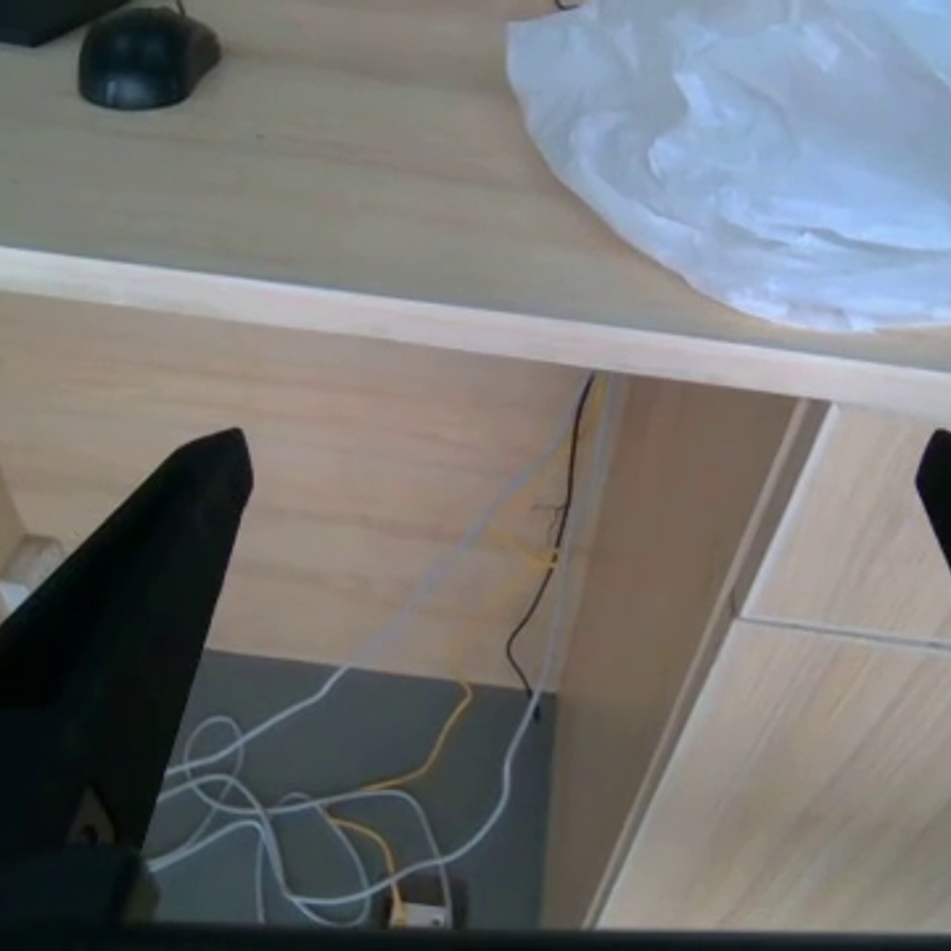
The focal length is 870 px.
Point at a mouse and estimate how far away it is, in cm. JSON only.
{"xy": [149, 48], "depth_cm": 37.9}
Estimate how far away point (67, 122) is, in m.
0.363
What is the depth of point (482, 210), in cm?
33.8
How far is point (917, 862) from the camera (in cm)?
54.3
